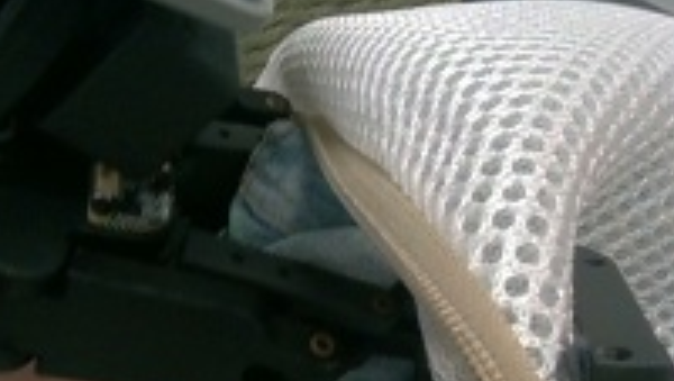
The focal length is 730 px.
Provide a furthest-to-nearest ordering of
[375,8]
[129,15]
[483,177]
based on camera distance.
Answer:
[375,8]
[129,15]
[483,177]

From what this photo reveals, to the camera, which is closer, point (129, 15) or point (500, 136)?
point (500, 136)

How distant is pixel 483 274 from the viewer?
0.088 metres

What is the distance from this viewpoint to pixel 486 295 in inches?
3.40

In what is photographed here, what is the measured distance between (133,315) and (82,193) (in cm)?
2.9

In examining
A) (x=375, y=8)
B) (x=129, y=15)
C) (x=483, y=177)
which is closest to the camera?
(x=483, y=177)

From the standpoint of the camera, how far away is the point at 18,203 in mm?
140

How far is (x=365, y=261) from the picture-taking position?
0.156 m

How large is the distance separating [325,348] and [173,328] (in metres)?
0.030

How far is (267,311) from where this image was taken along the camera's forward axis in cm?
13.5

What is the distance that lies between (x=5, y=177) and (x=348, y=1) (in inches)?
10.55

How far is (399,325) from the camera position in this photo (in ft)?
0.482

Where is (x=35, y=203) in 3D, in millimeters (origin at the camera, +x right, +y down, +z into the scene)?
(-52, 3, 141)

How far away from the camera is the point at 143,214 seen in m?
0.132

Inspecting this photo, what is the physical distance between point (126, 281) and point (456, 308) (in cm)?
6.9

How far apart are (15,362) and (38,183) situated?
0.033 metres

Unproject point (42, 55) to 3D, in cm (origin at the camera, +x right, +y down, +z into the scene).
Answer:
(-4.6, -2.1, 12.9)

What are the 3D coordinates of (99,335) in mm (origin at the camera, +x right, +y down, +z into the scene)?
(-40, 25, 133)

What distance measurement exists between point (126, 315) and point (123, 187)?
25 mm

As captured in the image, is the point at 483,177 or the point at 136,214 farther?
the point at 136,214

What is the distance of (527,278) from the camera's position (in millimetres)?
87

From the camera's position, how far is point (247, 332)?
0.131m

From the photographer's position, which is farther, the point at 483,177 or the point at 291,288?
the point at 291,288
